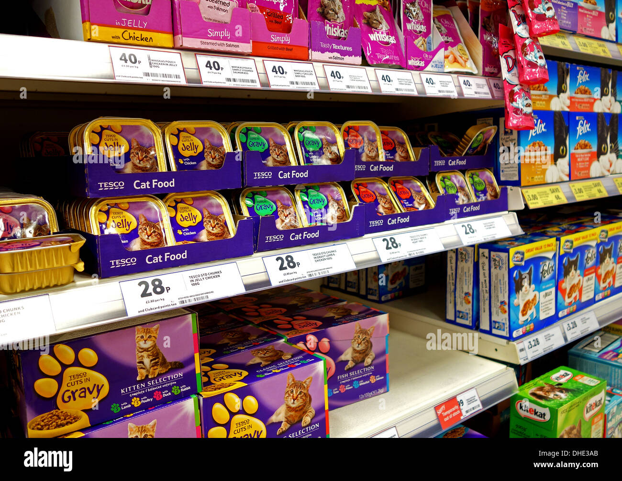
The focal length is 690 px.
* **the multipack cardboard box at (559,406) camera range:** 41 inches
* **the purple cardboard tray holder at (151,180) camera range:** 28 inches
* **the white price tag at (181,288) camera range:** 28 inches
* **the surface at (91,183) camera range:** 27 inches
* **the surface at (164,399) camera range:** 29 inches
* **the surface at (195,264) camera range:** 29 inches
